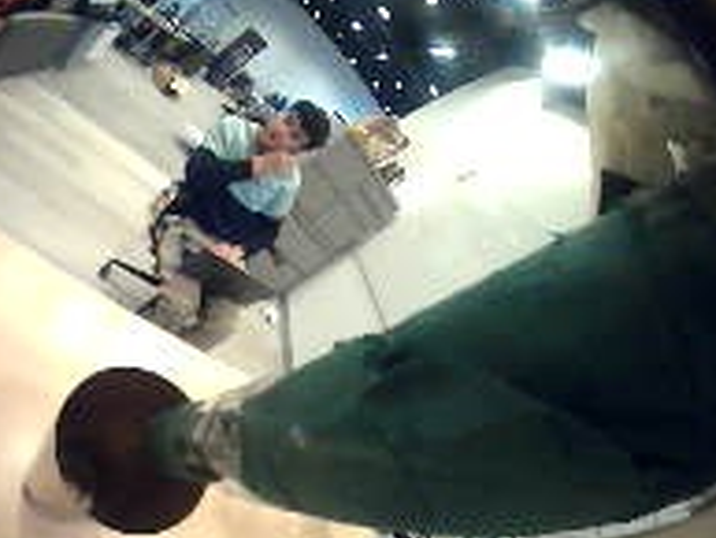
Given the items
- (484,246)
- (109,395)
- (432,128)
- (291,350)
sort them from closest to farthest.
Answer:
(109,395) → (484,246) → (291,350) → (432,128)

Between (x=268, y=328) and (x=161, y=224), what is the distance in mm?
1266

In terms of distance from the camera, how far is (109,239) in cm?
122.0

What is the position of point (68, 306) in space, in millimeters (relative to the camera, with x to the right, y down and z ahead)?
(-446, 23, 287)

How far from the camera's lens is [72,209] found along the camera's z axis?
106.1 centimetres

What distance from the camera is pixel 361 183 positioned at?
2268 mm

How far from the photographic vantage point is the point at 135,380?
0.123m

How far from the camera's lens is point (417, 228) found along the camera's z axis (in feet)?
7.588

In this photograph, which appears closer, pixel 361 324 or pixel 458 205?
pixel 361 324

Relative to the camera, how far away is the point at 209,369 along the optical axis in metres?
0.498

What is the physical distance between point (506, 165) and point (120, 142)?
10.457 feet

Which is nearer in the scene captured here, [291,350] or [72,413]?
[72,413]

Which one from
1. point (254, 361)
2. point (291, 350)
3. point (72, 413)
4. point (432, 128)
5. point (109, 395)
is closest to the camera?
point (72, 413)

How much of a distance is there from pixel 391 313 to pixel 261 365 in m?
0.968

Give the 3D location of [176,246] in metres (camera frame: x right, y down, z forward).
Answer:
(-0.661, -0.120, 0.913)

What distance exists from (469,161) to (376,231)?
110.3 cm

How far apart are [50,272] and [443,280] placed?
6.144 feet

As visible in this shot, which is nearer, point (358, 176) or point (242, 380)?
point (242, 380)

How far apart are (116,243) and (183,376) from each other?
1394mm

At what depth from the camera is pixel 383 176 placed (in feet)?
7.930

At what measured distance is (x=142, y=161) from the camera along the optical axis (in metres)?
1.970

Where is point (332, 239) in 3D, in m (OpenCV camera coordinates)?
(-0.220, -0.265, 2.494)

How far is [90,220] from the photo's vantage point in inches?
45.43
